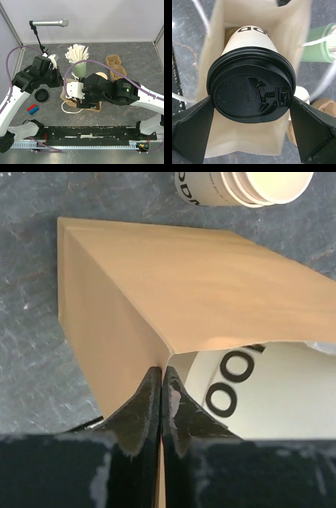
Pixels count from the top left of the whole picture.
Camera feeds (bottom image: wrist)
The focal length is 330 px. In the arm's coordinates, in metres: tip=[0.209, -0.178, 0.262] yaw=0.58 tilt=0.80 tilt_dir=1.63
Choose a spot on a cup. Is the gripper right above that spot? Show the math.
Cup: at (294, 391)
Where the gripper would land: (121, 346)
Error right in the image: about 0.068 m
Error up in the image: about -0.016 m
Image right, in the arm's axes = (cos(yaw), sin(yaw)) = (cos(0.58), sin(0.58)) = (0.836, 0.548)
Image up, in the arm's axes = (-sin(yaw), cos(yaw)) = (-0.548, 0.836)
Move = error right * image right + error up * image up = 0.068 * (0.836, 0.548) + (-0.016) * (-0.548, 0.836) = (0.066, 0.024) m
Goal = tip + move = (0.209, -0.178) + (0.066, 0.024) = (0.275, -0.154) m
Length of the move = sqrt(0.066^2 + 0.024^2) = 0.070 m
Lined up (within 0.02 m)? 0.070 >= 0.02, so no
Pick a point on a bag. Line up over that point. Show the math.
Bag: at (218, 284)
Where the gripper would land: (121, 346)
Error right in the image: about 0.069 m
Error up in the image: about 0.034 m
Image right, in the arm's axes = (cos(yaw), sin(yaw)) = (cos(0.58), sin(0.58)) = (0.836, 0.548)
Image up, in the arm's axes = (-sin(yaw), cos(yaw)) = (-0.548, 0.836)
Move = error right * image right + error up * image up = 0.069 * (0.836, 0.548) + 0.034 * (-0.548, 0.836) = (0.039, 0.066) m
Goal = tip + move = (0.209, -0.178) + (0.039, 0.066) = (0.248, -0.112) m
Length of the move = sqrt(0.039^2 + 0.066^2) = 0.077 m
Lined up before the move (within 0.02 m)? 0.077 >= 0.02, so no
